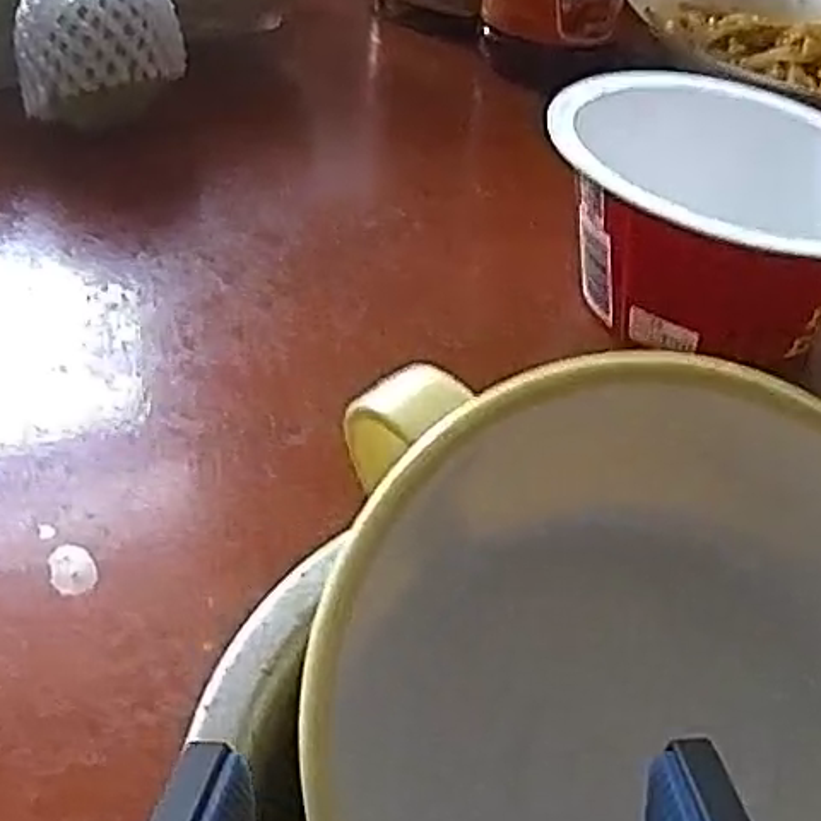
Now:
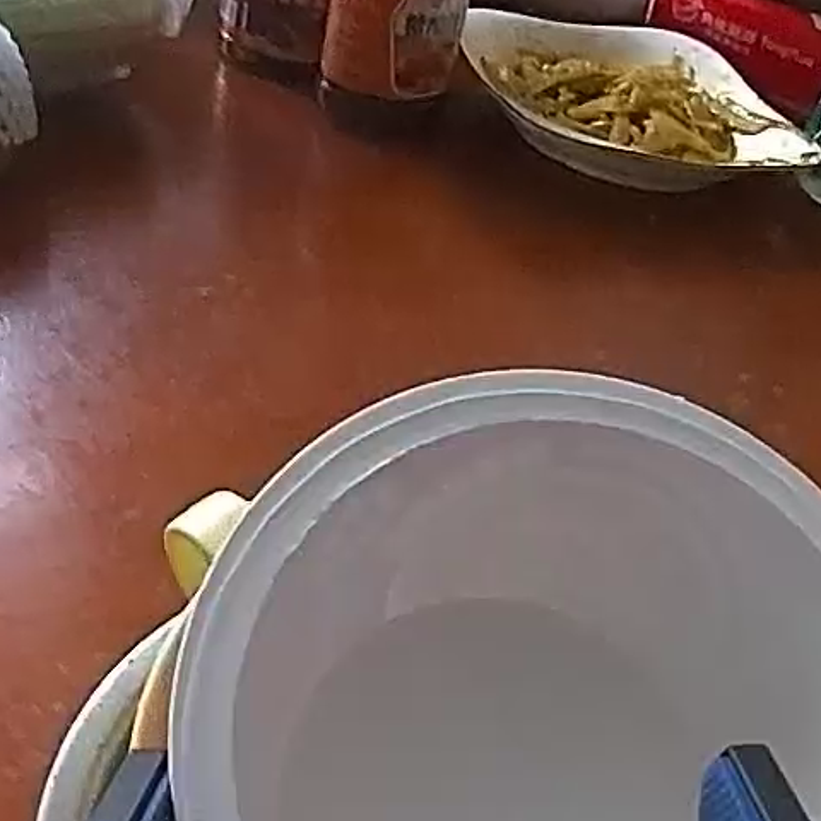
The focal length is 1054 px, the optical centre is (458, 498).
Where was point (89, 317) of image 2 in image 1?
[244, 248]
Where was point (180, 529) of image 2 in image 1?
[373, 411]
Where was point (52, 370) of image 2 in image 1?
[204, 298]
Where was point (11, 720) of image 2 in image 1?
[152, 662]
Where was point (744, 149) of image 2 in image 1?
out of view
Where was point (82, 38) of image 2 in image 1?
out of view
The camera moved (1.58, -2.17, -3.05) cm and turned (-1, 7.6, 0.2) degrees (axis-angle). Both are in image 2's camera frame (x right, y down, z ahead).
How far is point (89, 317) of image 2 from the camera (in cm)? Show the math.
Same point in image 1: (244, 248)
Lens distortion: too large to triangulate
Estimated depth ≈ 32.9 cm
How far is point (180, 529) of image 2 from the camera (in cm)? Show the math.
Same point in image 1: (373, 411)
Lens distortion: small
Corrected for the turn = (373, 411) rotated by (1, -7.6, -0.2) degrees = (229, 391)
Shift in y = 391 − 529 = -138 px
Pixels from centre = 391 − 498 = -107 px
Depth = (focal length × move down − pixels from centre × move ahead) / shift = (1054 × (-2.17) − (-107) × (-3.05)) / (-138) = (-2287.18 − 326.35) / (-138) = -2613.53 / (-138) = 18.9 cm
